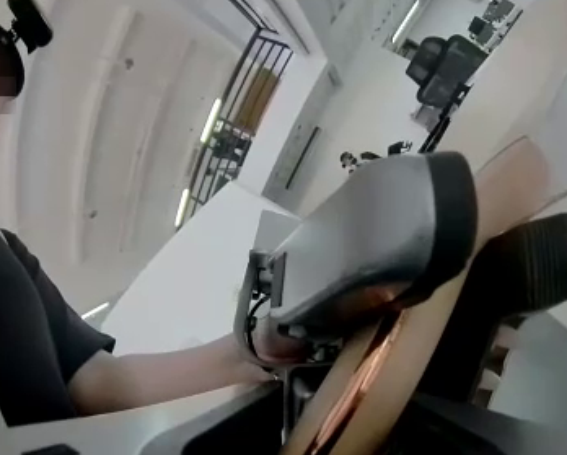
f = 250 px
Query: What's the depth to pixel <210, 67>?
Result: Approx. 5897 millimetres
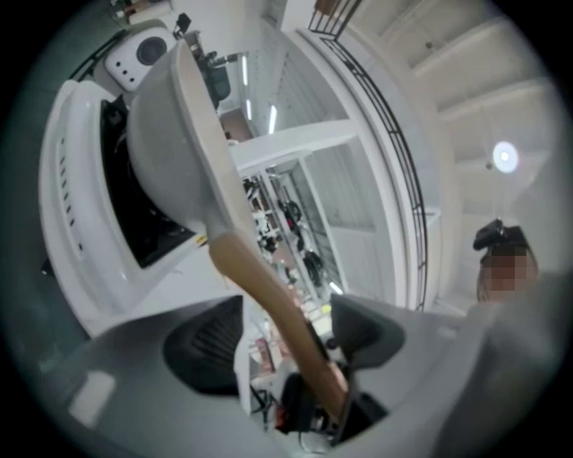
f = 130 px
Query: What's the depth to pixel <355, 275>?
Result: Approx. 3149 millimetres
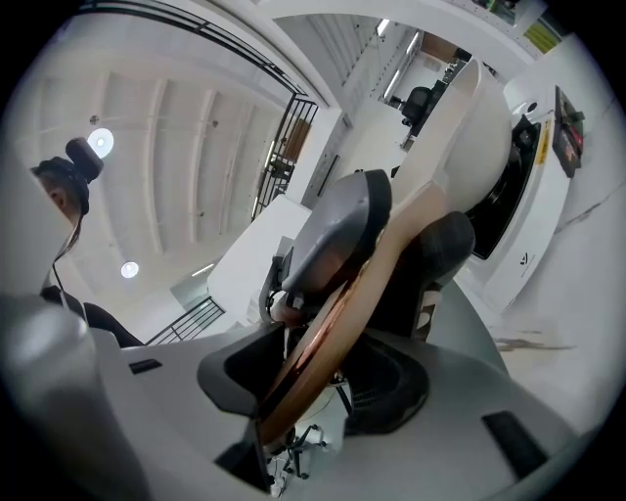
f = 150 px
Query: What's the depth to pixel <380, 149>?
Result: Approx. 3121 millimetres
